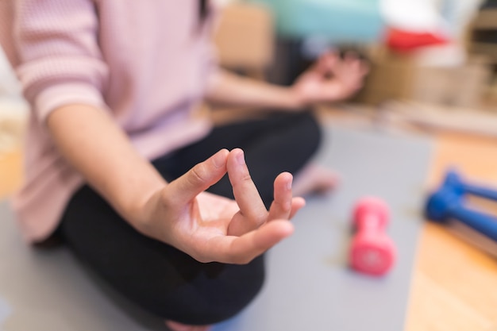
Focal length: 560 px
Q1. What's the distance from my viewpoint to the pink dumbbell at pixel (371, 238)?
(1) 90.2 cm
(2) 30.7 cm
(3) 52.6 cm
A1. (1)

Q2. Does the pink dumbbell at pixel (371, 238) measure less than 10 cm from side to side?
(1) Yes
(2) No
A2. (1)

